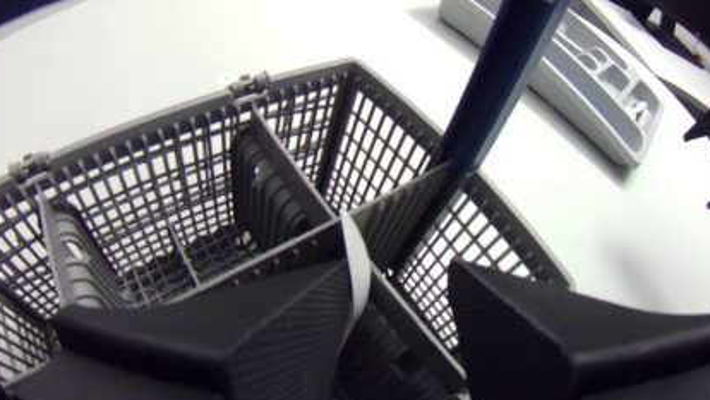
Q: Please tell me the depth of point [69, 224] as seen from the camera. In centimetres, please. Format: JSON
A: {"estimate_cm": 12.9}
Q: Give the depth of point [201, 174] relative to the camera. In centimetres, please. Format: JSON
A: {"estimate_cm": 17.5}
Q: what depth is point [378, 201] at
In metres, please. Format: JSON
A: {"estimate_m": 0.138}
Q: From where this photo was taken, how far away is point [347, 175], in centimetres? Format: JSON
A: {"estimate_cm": 22.4}
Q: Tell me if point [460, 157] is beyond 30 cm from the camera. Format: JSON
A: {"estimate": false}
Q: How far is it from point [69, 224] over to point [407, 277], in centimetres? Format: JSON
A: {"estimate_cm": 17.7}
